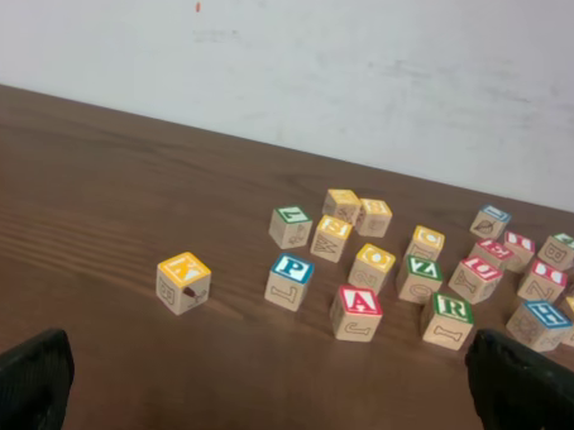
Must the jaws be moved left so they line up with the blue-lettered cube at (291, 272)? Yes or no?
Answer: No
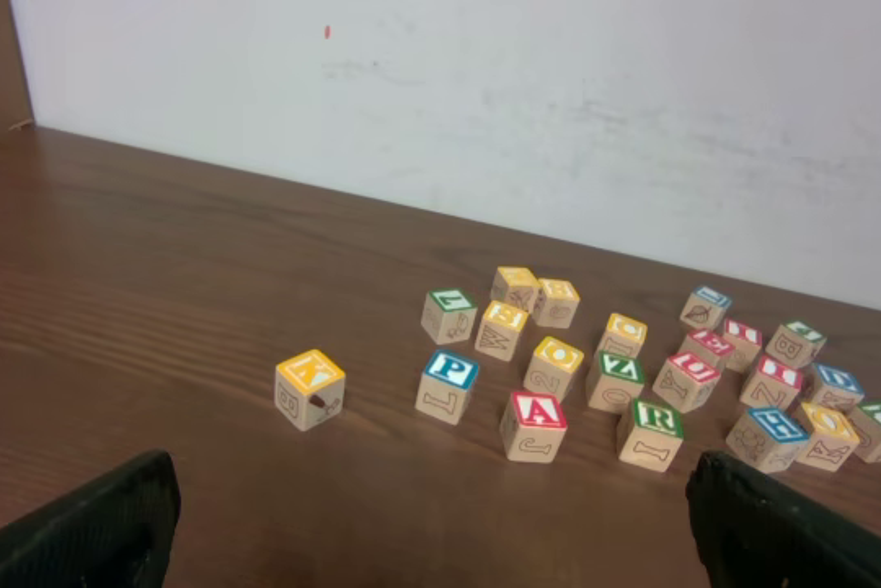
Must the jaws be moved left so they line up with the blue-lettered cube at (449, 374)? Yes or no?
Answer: No
